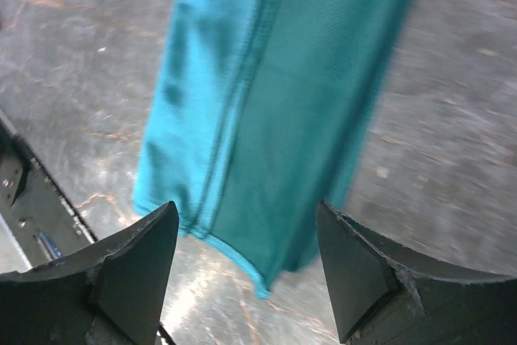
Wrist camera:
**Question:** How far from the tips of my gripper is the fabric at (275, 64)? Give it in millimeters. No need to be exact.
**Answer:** From the fingertips, the distance to the fabric comes to 103mm.

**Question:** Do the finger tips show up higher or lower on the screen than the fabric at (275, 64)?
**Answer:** The finger tips are lower in the shot.

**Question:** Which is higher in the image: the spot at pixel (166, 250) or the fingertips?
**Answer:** In the image, the fingertips appear higher than the spot at pixel (166, 250).

